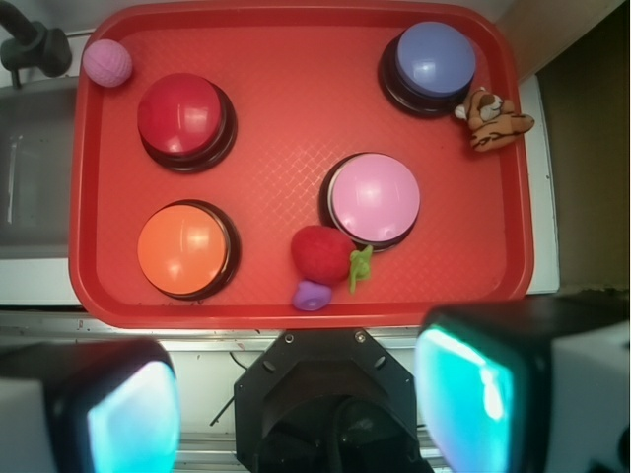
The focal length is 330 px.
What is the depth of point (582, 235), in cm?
27.5
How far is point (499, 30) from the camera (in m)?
0.303
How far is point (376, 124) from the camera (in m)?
0.298
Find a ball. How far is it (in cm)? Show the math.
Location: (106, 63)
Edge pixels: (89, 45), (126, 81)
Span in the image = sqrt((126 - 89)**2 + (81 - 45)**2) = 52 px
Actual span ~ 4.2 cm
Depth = focal length * actual span / span in the image = 330 * 4.2 / 52 = 26.7 cm
